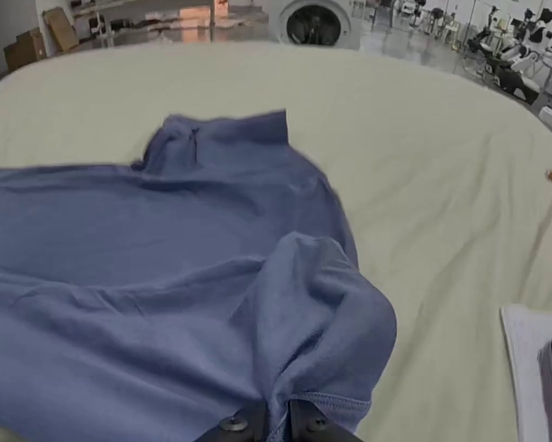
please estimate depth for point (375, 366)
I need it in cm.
Depth: 18.5 cm.
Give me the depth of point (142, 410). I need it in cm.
Somewhere near 17.7 cm.
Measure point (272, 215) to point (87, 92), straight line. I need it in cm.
Roughly 57.5 cm.
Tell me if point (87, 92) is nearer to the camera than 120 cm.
Yes
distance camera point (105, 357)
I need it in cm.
20.0 cm from the camera.
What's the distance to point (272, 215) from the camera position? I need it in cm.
Looks like 28.2 cm.
